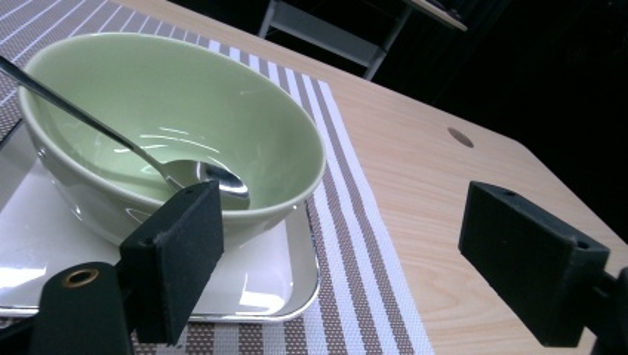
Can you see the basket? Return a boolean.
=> false
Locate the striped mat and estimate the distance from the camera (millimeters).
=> column 362, row 295, 194 millimetres
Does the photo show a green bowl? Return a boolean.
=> true
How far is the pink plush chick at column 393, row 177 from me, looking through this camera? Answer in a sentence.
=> This image doesn't seem to have a pink plush chick in it.
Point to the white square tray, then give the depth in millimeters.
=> column 43, row 244, 135 millimetres
